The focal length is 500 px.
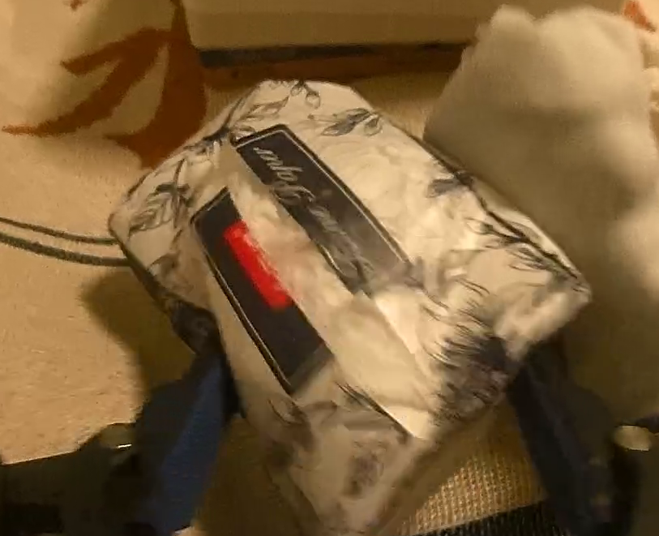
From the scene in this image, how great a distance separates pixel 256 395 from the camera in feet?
0.320

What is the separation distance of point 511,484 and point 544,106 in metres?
0.105

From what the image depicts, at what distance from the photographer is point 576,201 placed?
9.9 centimetres

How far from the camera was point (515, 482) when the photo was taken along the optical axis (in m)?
0.131

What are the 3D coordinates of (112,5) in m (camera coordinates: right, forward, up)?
(-0.144, 0.268, 0.163)

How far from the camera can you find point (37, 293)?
14.6 cm

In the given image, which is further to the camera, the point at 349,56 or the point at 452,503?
the point at 349,56

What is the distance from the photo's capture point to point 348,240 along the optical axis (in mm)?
99

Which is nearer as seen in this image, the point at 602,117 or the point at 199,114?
the point at 602,117

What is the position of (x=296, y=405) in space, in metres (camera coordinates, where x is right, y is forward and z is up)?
(-0.007, 0.093, -0.026)

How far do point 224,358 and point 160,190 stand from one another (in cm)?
4.7

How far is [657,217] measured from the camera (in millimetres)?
95

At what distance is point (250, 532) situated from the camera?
123mm

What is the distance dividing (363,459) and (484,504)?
65 millimetres

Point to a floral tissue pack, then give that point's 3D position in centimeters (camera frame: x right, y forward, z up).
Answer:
(352, 266), at (0.4, 9.7, 0.0)

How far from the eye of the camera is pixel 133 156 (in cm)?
20.0

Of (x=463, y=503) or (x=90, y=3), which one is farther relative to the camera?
(x=90, y=3)

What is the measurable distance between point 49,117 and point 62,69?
0.052 meters
